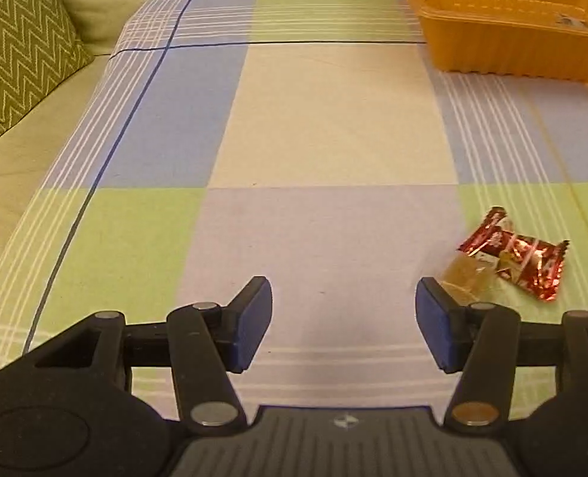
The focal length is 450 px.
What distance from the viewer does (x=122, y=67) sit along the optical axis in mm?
354

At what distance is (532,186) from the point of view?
24.3cm

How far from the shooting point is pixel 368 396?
17.8 centimetres

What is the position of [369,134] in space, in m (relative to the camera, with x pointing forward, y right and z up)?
(0.280, 0.049, 0.068)

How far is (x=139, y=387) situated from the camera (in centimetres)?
18.2

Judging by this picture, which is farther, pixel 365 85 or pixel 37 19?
pixel 37 19

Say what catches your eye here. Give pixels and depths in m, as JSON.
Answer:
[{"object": "checked tablecloth", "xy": [327, 135], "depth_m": 0.281}, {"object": "red foil candy", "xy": [527, 263], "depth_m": 0.194}]

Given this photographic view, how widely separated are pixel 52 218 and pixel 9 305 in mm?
63

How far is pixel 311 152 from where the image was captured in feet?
0.89

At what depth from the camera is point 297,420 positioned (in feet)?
0.21

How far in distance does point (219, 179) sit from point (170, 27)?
0.23 meters

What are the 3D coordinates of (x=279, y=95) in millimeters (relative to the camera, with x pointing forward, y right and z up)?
(312, -12, 103)

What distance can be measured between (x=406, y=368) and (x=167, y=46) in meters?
0.34

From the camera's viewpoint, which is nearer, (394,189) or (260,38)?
(394,189)

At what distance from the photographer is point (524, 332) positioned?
0.294 feet

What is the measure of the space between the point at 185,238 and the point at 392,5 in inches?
13.00

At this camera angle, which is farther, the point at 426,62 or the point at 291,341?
the point at 426,62

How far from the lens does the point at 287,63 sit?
33.8 centimetres
